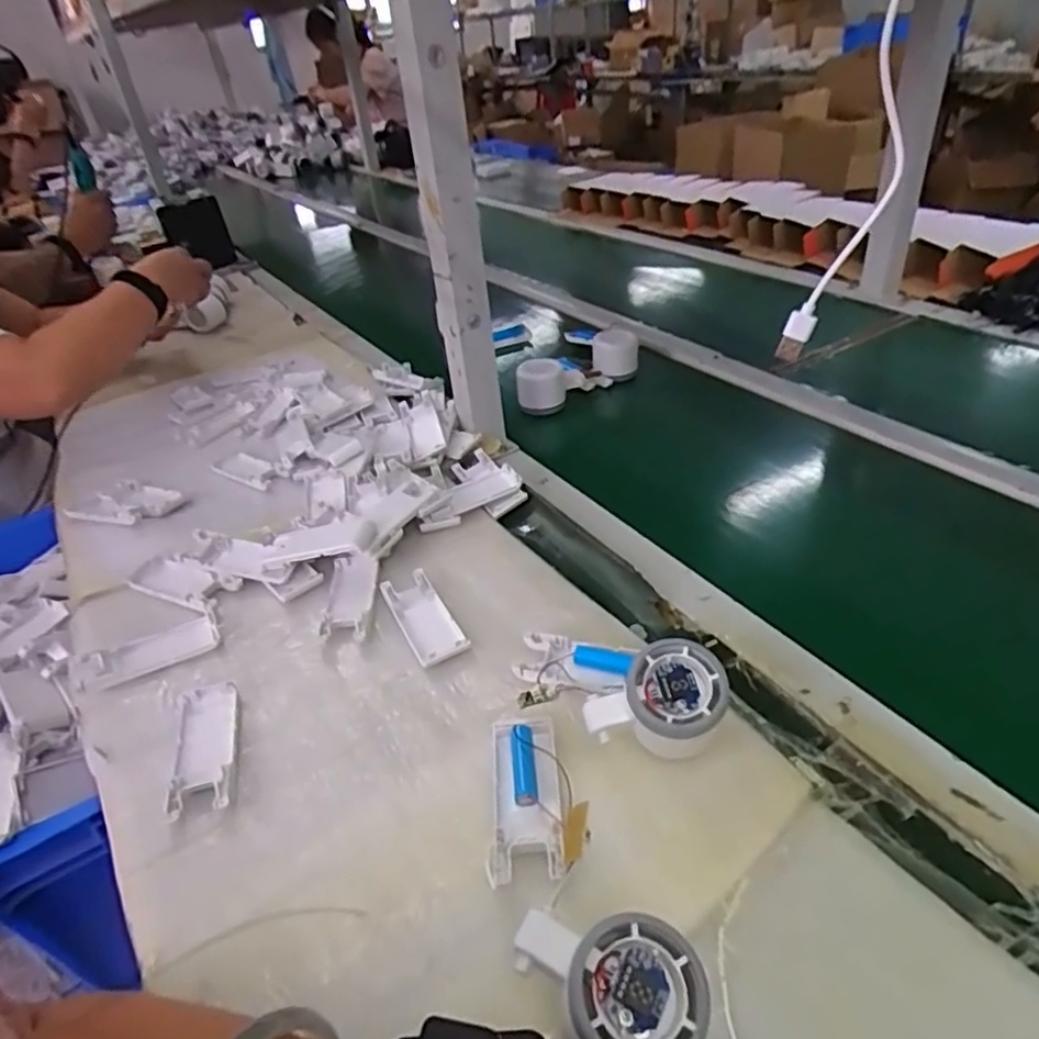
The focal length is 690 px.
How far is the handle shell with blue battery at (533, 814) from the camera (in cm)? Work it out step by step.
Opposite edges: (513, 720), (506, 885)
True size ≈ 9.8 cm
Size in pixels = √((513 − 506)² + (885 − 720)²) = 165 px
Depth = focal length × true size / size in pixels = 690 × 9.8 / 165 = 41.0 cm
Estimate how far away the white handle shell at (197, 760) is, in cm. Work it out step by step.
Opposite edges: (193, 690), (177, 820)
True size ≈ 8.9 cm
Size in pixels = √((193 − 177)² + (820 − 690)²) = 131 px
Depth = focal length × true size / size in pixels = 690 × 8.9 / 131 = 46.9 cm
